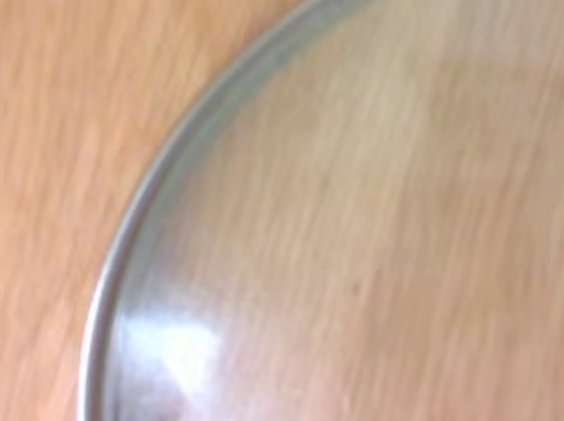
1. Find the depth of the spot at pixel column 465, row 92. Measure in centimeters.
20cm from the camera.
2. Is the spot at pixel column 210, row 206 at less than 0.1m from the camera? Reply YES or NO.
NO
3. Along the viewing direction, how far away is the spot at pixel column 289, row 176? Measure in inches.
Roughly 8in.
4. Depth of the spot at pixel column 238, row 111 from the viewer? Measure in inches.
The camera is 8in from the spot at pixel column 238, row 111.
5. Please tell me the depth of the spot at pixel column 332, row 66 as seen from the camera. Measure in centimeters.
Around 20cm.
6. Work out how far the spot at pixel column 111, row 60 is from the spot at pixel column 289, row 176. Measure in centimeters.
About 4cm.
